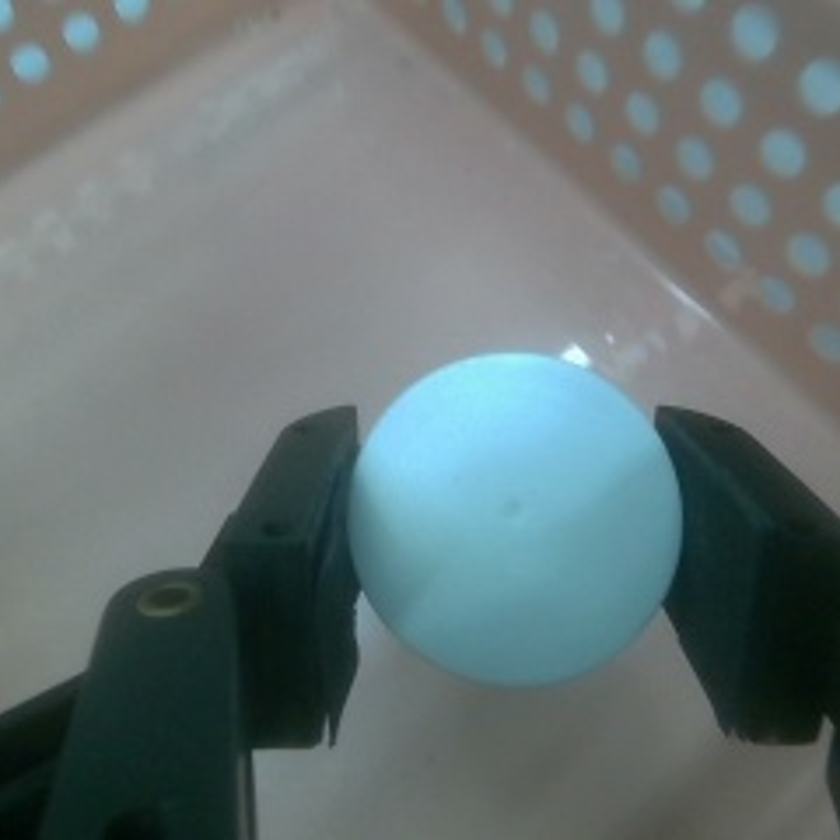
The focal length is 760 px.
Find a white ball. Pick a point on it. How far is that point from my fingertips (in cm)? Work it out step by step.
Where the fingertips would meet: at (499, 470), depth ≈ 11.4 cm
White ball: at (512, 516), depth ≈ 7.7 cm
Ahead = object depth - fingertip depth = 7.7 - 11.4 = -3.7 cm
Right of the fingertips ≈ -0.2 cm
Down from the fingertips ≈ 0.2 cm
Total distance = √(ahead² + right² + down²) = √((-3.7)² + (-0.2)² + 0.2²) = 3.7 cm
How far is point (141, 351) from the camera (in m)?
0.19
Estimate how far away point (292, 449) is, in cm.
8.8
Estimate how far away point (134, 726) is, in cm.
5.4
